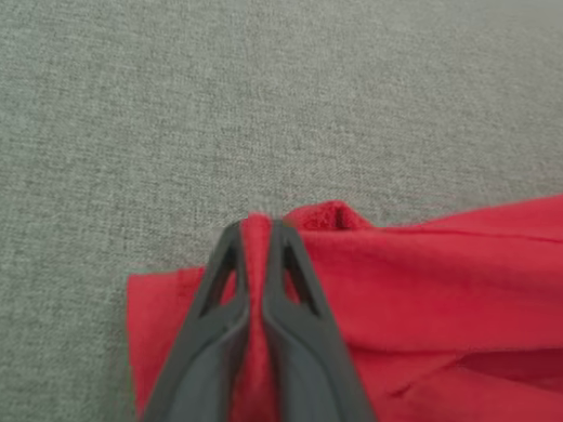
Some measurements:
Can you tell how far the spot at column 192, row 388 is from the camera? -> The spot at column 192, row 388 sits about 3 inches away.
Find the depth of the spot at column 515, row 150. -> Roughly 8 inches from the viewpoint.
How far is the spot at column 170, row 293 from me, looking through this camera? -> Close to 5 inches.
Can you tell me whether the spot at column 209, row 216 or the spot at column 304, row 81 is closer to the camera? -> It looks like the spot at column 209, row 216 is nearer.
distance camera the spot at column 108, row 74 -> Close to 7 inches.
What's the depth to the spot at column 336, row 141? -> The spot at column 336, row 141 sits about 7 inches away.
